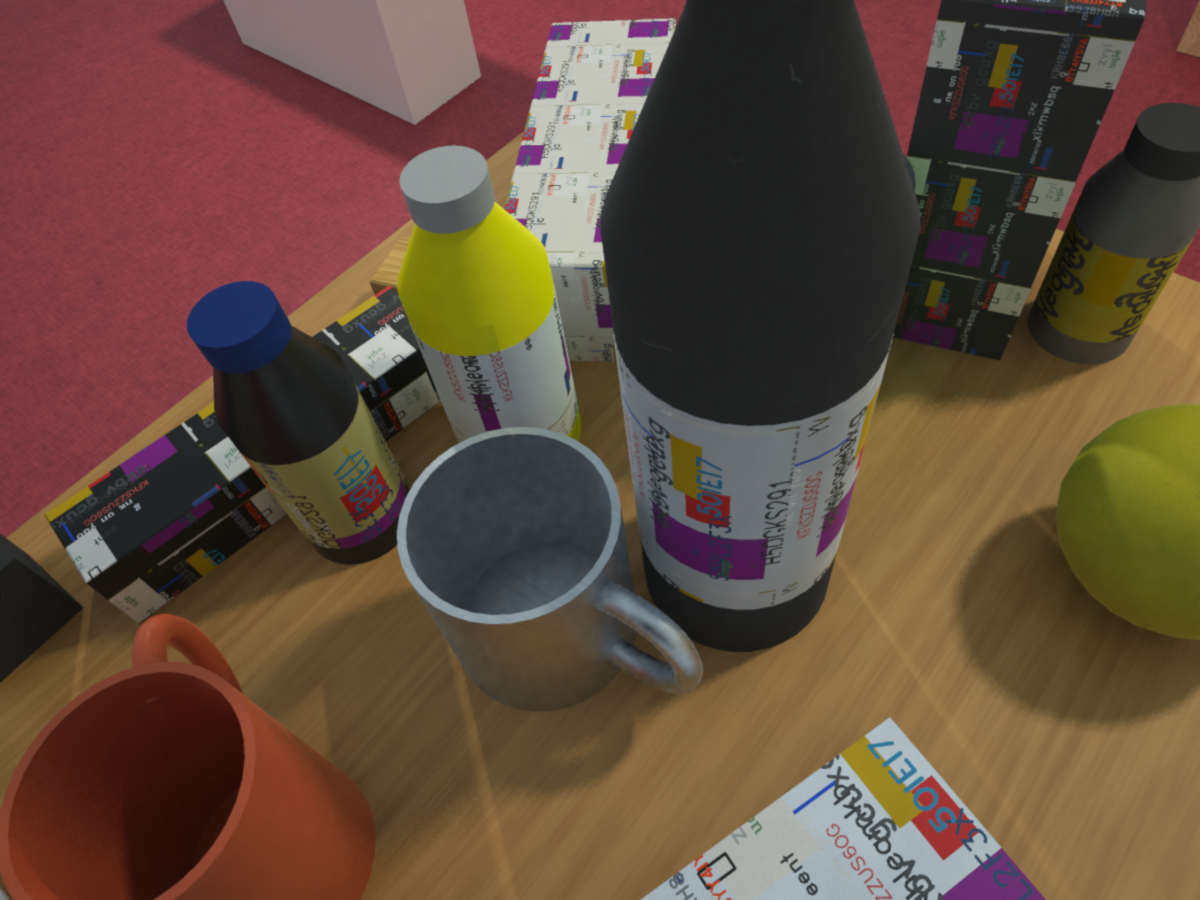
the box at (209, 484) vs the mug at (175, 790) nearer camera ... the mug
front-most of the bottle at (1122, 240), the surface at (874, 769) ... the surface at (874, 769)
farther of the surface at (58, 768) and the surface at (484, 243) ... the surface at (484, 243)
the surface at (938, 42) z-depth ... 303 millimetres
